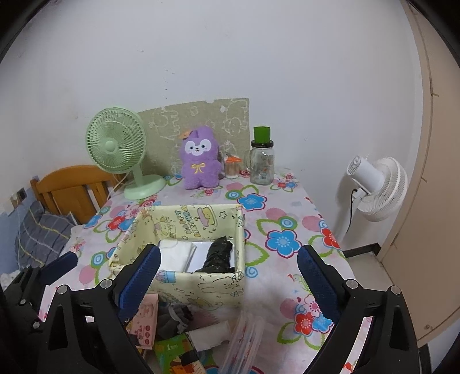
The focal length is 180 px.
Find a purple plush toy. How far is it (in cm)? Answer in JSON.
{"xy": [201, 168], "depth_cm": 55.9}
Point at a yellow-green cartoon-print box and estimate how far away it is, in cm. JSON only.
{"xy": [210, 291], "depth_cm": 20.4}
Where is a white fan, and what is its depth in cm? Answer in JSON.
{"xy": [379, 205], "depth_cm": 48.5}
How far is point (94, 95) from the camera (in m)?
0.504
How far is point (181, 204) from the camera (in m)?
0.511
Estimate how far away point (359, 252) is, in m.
1.029
